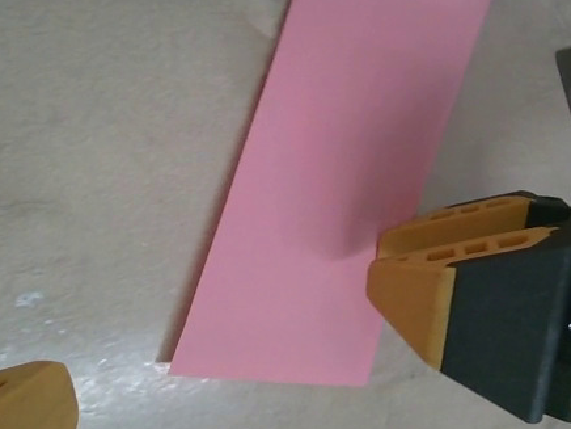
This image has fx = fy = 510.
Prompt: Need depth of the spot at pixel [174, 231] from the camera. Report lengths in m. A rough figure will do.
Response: 0.16 metres

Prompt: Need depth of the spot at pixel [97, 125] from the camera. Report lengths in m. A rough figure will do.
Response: 0.14 metres

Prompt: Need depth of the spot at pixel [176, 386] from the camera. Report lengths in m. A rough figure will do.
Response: 0.17 metres

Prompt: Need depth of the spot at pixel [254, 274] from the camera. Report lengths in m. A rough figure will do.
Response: 0.18 metres

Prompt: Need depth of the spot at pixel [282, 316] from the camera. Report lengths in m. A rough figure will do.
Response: 0.19 metres

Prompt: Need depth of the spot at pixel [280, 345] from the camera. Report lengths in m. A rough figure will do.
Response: 0.19 metres

